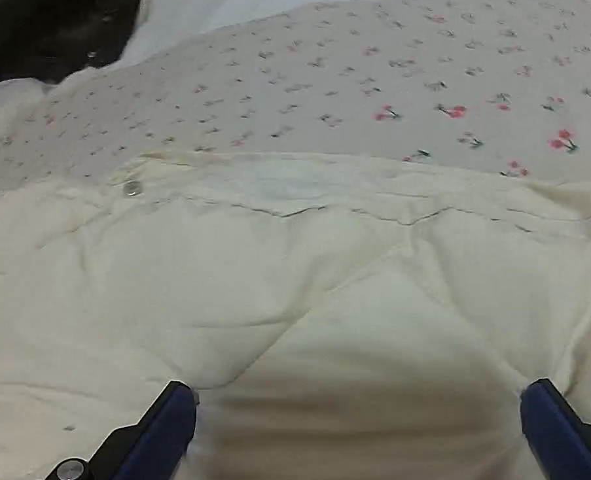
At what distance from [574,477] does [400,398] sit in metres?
0.058

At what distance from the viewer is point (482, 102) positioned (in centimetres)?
21.5

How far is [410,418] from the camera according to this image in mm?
108

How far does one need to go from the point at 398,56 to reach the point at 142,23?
0.424m

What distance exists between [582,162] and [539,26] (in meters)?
0.193

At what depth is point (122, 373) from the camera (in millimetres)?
149

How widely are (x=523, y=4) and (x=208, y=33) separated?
37.2 cm

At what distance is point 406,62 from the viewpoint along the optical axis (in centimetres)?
27.1

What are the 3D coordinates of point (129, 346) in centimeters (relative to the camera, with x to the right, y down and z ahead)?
(-6.9, 4.2, 15.2)

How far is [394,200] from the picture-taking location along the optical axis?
15.8cm

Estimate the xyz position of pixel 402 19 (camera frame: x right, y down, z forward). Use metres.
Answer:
(0.091, -0.210, 0.328)

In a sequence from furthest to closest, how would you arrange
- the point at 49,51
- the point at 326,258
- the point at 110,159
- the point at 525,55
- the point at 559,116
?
the point at 49,51
the point at 110,159
the point at 525,55
the point at 559,116
the point at 326,258

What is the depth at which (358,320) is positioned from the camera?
0.129 m

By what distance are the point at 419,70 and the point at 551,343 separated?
21.7cm

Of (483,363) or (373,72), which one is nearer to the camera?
(483,363)

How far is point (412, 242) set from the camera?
0.458 ft

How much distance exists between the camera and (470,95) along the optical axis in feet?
0.733

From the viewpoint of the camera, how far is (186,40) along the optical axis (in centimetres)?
48.0

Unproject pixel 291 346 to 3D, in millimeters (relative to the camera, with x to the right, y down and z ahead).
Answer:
(-2, 35, 131)

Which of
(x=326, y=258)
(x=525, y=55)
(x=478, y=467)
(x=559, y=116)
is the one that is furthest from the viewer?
(x=525, y=55)

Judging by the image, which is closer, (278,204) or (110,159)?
(278,204)

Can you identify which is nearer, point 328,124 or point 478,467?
point 478,467

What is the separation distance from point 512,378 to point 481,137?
0.457 feet
